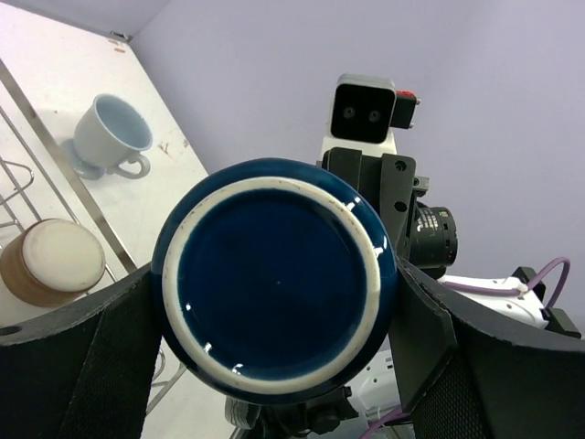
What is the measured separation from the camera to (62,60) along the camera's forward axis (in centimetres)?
56.2

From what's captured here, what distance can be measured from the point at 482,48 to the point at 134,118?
23.81 inches

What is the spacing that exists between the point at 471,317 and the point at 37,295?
31.6 cm

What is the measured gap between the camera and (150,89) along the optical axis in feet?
2.44

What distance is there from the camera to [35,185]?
0.42 meters

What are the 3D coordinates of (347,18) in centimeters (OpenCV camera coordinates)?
(9.6, -39.5, 68.7)

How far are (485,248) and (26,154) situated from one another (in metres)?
0.78

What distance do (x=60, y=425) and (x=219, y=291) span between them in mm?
50

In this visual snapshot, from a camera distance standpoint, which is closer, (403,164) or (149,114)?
(403,164)

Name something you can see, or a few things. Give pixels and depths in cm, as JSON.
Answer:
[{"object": "brown cup", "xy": [50, 261], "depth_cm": 27.5}]

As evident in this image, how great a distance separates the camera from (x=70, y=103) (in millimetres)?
532

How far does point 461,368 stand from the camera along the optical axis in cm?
7.9

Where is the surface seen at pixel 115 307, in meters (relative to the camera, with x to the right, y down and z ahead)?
(-0.049, 0.023, 0.096)

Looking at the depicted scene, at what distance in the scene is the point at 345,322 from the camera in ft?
0.37

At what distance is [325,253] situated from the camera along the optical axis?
11.2 cm

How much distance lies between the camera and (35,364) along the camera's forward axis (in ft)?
0.22

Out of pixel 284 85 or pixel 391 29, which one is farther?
pixel 284 85
